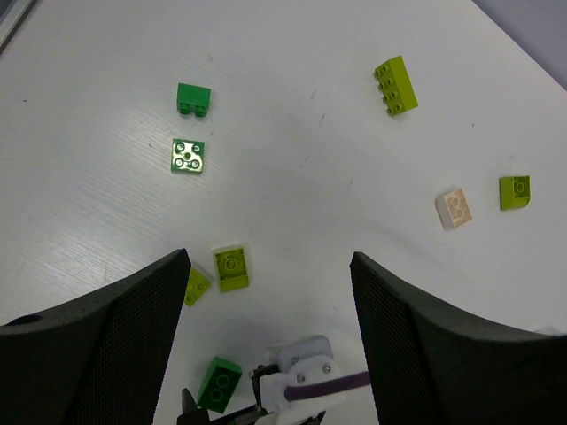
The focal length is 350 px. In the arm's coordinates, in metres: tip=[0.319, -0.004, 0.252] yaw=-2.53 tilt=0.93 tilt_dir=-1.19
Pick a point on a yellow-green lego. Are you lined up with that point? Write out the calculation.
Yellow-green lego: at (396, 88)
Going straight down, the gripper lands at: (214, 234)
Gap right in the image: about 0.205 m
Gap up in the image: about 0.172 m
Image right, in the arm's axes = (cos(yaw), sin(yaw)) = (cos(-2.53), sin(-2.53)) = (-0.819, -0.574)
Image up, in the arm's axes = (-sin(yaw), cos(yaw)) = (0.574, -0.819)
Move = gap right * image right + gap up * image up = 0.205 * (-0.819, -0.574) + 0.172 * (0.574, -0.819) = (-0.069, -0.259) m
Goal = tip + move = (0.319, -0.004) + (-0.069, -0.259) = (0.250, -0.263) m
Distance to move = sqrt((-0.069)^2 + (-0.259)^2) = 0.268 m
Lined up (within 0.02 m)? 0.268 >= 0.02, so no
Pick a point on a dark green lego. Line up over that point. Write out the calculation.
Dark green lego: at (219, 384)
Going straight down, the gripper lands at: (214, 234)
Gap right in the image: about 0.006 m
Gap up in the image: about -0.160 m
Image right, in the arm's axes = (cos(yaw), sin(yaw)) = (cos(-2.53), sin(-2.53)) = (-0.819, -0.574)
Image up, in the arm's axes = (-sin(yaw), cos(yaw)) = (0.574, -0.819)
Move = gap right * image right + gap up * image up = 0.006 * (-0.819, -0.574) + (-0.160) * (0.574, -0.819) = (-0.097, 0.128) m
Goal = tip + move = (0.319, -0.004) + (-0.097, 0.128) = (0.222, 0.124) m
Distance to move = sqrt((-0.097)^2 + 0.128^2) = 0.161 m
Lined up before moving (within 0.02 m)? 0.161 >= 0.02, so no
